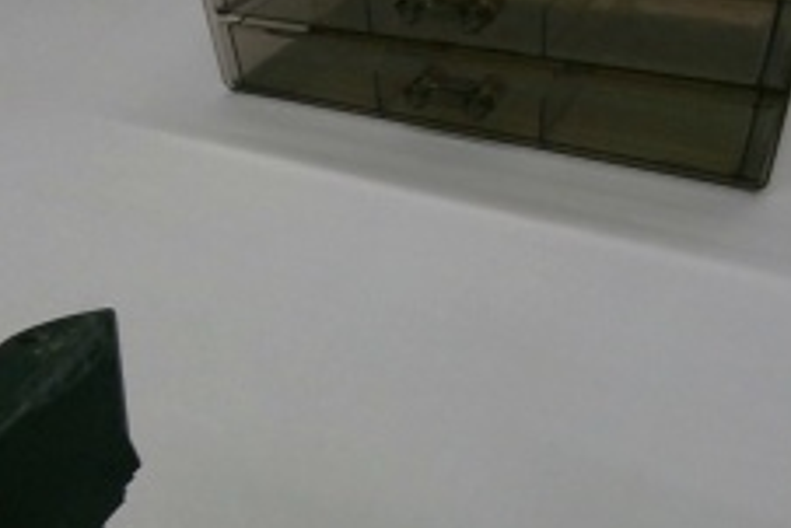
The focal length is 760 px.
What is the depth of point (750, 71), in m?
0.238
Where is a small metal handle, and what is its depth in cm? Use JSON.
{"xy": [474, 92], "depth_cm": 29.0}
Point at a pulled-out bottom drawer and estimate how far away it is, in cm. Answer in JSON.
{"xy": [659, 124], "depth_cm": 26.3}
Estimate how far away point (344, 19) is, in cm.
29.9
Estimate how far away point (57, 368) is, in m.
0.073
